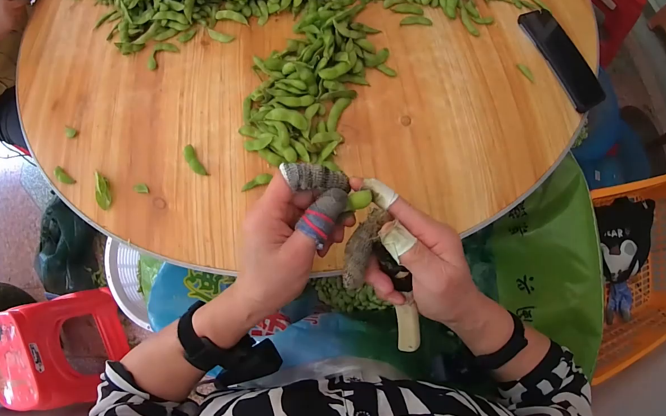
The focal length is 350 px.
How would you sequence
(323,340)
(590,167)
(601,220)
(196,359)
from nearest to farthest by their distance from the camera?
(196,359) < (323,340) < (590,167) < (601,220)

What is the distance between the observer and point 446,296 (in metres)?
0.25

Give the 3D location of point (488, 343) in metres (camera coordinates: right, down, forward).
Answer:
(0.146, 0.127, 0.281)

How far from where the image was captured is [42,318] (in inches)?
25.03

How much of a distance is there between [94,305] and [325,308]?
0.83 metres

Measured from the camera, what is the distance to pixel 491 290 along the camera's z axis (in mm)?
477

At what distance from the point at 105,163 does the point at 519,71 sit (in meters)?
0.56

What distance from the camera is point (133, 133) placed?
14.74 inches

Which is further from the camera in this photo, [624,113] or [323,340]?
[624,113]

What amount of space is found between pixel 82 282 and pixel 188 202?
3.171ft

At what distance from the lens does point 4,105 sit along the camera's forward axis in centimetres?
53.3

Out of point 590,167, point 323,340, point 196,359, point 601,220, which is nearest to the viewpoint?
point 196,359

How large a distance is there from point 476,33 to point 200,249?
1.451 feet

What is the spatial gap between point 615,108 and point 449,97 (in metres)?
1.07

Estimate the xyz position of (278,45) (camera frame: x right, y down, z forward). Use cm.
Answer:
(-6.6, -20.4, 39.6)

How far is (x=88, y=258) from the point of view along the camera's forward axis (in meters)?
1.00

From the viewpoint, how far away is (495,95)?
0.39 m

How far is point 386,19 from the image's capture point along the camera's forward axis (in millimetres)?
402

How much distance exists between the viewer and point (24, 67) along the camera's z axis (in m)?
0.40

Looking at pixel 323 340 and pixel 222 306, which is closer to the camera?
pixel 222 306

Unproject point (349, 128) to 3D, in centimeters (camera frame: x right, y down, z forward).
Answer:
(1.9, -8.8, 37.8)

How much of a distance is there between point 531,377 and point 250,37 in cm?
51.9

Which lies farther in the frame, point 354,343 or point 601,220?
point 601,220
